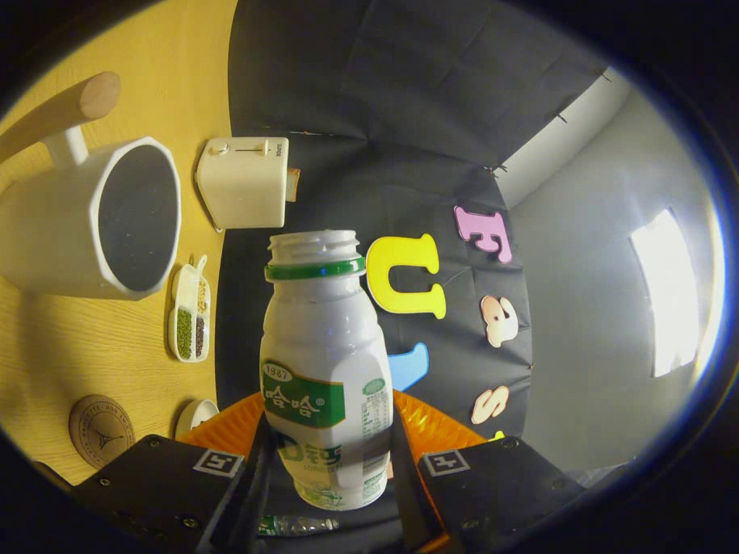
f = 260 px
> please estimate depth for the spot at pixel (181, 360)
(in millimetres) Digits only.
281
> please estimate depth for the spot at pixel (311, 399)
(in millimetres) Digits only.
82
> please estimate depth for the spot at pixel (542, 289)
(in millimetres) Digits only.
2273
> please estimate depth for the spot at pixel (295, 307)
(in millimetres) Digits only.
88
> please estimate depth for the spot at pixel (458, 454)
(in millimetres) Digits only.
66
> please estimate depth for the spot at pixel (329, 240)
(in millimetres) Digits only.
91
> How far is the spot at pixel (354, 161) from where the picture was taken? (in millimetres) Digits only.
1141
